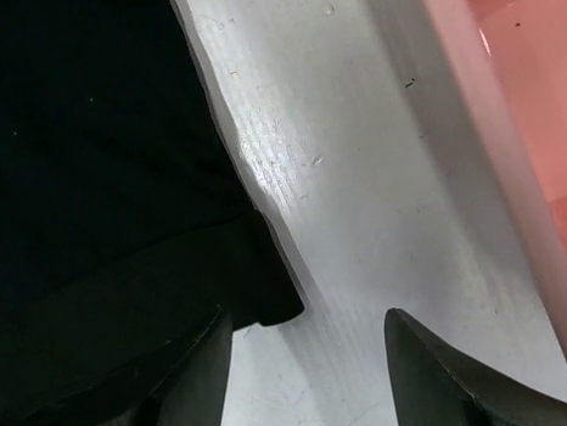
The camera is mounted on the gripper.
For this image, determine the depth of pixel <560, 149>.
136 millimeters
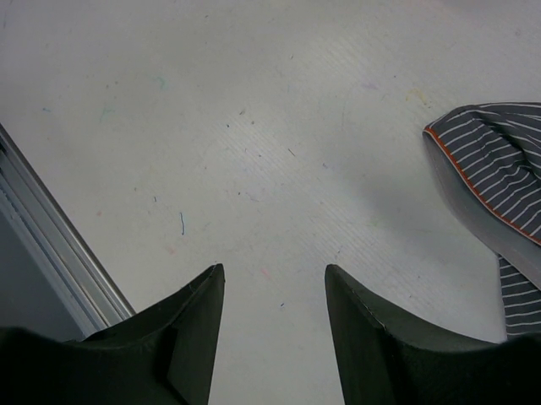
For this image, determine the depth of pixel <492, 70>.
226 millimeters
